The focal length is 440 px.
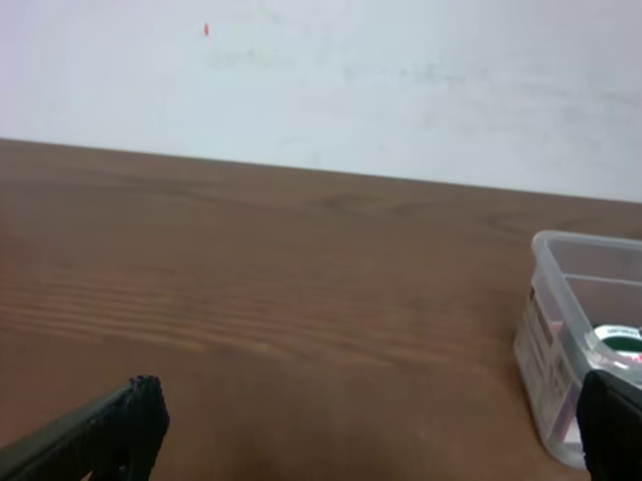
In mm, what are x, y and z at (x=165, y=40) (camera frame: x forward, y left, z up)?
(548, 189, 244)

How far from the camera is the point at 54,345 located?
0.33 metres

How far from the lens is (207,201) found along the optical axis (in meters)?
0.52

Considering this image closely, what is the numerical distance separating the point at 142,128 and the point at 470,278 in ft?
1.55

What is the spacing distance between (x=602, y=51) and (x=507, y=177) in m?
0.19

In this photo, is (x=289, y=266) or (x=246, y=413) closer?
(x=246, y=413)

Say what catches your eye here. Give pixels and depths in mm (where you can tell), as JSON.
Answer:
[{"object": "tin", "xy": [637, 354]}, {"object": "container", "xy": [549, 333], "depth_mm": 258}]

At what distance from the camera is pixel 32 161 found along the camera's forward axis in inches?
23.19

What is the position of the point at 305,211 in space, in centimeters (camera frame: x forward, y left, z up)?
(51.4, 1.7, 3.4)

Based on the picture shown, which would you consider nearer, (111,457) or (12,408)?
(111,457)

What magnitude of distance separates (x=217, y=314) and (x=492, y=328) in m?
0.23

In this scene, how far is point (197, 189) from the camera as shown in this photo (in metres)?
0.55

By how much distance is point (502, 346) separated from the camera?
336mm

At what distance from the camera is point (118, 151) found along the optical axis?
2.075 ft

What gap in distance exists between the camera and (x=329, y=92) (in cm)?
55.8

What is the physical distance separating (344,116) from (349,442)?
42.2 cm

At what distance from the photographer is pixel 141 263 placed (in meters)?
0.41
